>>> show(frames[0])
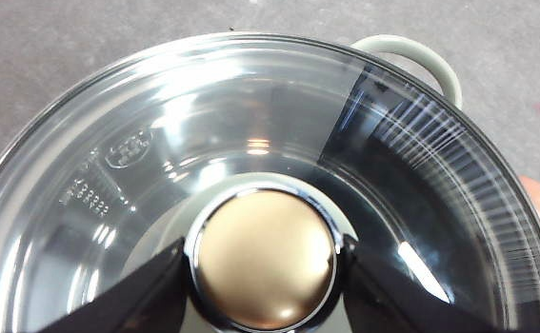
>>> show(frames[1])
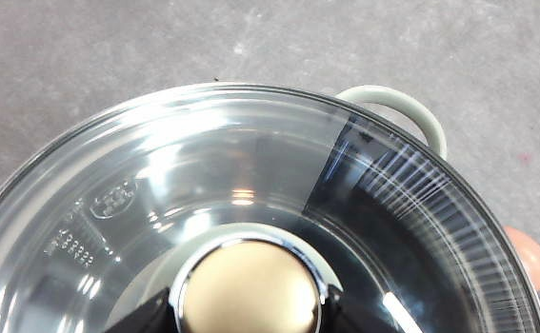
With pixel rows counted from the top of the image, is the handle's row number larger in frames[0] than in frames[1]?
no
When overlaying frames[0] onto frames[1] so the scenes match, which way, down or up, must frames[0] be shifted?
down
